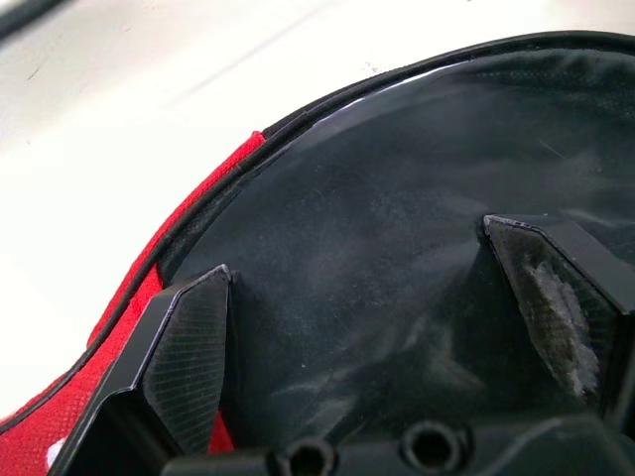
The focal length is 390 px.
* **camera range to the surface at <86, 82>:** 161mm
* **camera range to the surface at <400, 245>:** 103mm
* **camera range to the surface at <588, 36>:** 110mm
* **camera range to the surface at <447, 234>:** 101mm
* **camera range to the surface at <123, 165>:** 143mm
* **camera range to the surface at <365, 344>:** 98mm
